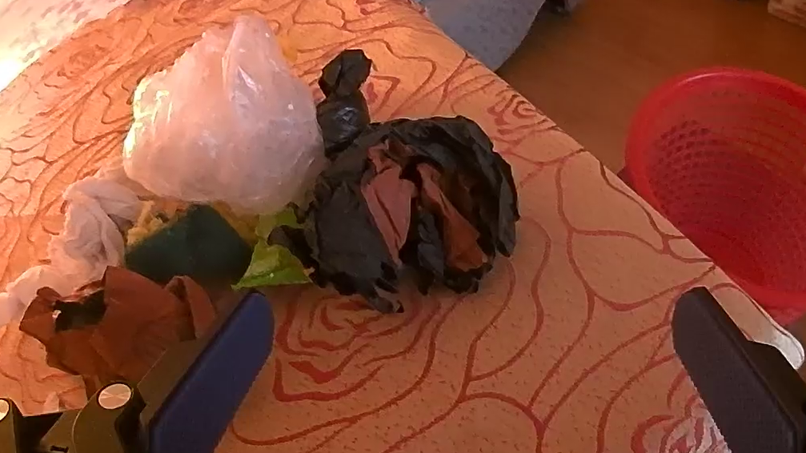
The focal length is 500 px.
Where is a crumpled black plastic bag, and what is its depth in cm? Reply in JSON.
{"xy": [413, 218], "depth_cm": 18.0}
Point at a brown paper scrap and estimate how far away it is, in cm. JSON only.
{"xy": [118, 330], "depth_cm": 12.8}
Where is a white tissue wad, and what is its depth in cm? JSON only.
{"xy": [86, 233], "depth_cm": 17.6}
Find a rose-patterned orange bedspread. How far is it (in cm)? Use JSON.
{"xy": [407, 426], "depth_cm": 16.0}
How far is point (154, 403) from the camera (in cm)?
6.2
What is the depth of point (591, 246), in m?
0.207
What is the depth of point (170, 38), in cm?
35.7
